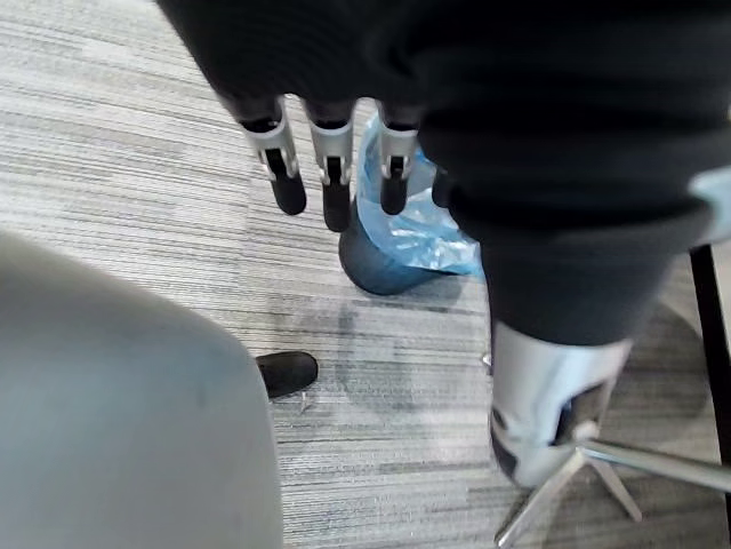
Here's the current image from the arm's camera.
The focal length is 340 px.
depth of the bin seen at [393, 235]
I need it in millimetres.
The bin seen at [393, 235] sits about 326 millimetres away.
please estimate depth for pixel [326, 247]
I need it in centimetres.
59.4 centimetres.
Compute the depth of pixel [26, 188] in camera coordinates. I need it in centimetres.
It's roughly 48.1 centimetres from the lens.
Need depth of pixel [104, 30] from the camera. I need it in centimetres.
Pixel [104, 30] sits about 55.7 centimetres away.
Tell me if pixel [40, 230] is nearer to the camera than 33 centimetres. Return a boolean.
false
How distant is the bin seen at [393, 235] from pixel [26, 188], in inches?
I'd say 21.3 inches.
